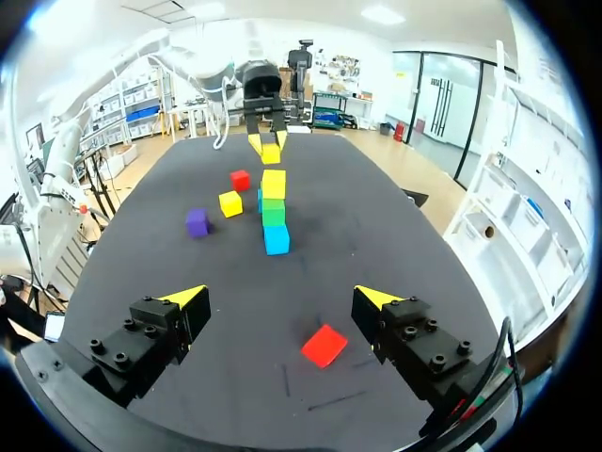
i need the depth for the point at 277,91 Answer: About 319 mm from the camera.
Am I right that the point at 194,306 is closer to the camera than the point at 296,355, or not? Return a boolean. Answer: True
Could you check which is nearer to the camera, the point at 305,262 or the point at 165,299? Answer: Pretty sure it's the point at 165,299.
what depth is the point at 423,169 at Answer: The depth is 2737 mm.
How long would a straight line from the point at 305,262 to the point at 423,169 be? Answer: That's roughly 3482 mm.
